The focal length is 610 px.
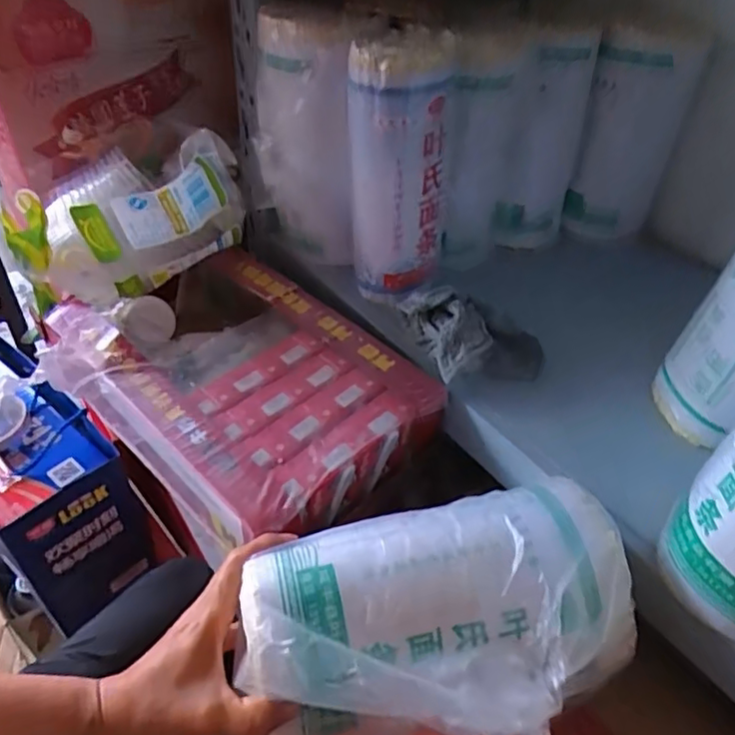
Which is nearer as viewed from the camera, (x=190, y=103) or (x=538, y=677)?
(x=538, y=677)

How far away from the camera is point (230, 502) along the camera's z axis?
43.2cm

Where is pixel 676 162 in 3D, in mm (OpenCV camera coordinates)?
(333, -221, 652)

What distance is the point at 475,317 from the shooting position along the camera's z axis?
529 millimetres

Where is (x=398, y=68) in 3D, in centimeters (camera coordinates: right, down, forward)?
(2.3, -21.8, 44.1)

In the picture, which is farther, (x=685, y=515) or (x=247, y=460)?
(x=247, y=460)

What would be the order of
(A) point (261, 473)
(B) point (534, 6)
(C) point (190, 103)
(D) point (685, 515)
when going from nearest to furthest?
(D) point (685, 515) < (A) point (261, 473) < (B) point (534, 6) < (C) point (190, 103)

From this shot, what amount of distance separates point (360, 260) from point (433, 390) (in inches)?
6.04

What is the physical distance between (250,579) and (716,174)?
2.045 feet

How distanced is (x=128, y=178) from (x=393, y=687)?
48.9 centimetres

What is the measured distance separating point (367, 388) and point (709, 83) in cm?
46.2

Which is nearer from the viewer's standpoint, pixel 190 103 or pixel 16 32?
pixel 16 32

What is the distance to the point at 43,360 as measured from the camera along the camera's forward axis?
54.1cm

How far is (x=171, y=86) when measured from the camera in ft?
2.204

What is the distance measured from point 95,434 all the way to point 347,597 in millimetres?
485

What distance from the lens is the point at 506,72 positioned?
51.3 centimetres

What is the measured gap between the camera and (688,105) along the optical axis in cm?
61.6

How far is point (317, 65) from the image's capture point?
47.6 cm

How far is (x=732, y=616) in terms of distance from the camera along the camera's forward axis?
0.358 m

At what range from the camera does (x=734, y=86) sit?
23.60 inches

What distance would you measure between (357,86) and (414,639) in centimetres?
39.1

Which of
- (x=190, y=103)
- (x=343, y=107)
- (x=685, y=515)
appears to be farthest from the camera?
(x=190, y=103)

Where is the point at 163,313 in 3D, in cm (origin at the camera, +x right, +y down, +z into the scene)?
(-20.1, -5.4, 59.7)
